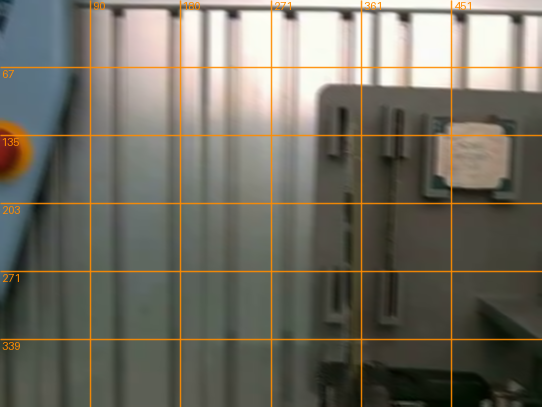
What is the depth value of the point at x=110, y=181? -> Approximately 39.8cm.
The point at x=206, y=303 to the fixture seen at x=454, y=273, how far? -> Approximately 17.5cm.
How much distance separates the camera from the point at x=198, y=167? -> Approximately 39.2cm.
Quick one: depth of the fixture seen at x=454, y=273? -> Approximately 37.0cm.
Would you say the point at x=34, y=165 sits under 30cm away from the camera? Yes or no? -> No.
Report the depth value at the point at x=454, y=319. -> Approximately 37.0cm.
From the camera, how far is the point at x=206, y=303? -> Approximately 39.4cm.
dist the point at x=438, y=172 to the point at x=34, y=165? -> Approximately 26.1cm.
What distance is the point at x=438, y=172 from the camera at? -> Approximately 35.9cm.
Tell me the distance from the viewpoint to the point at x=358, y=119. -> Approximately 37.5cm.
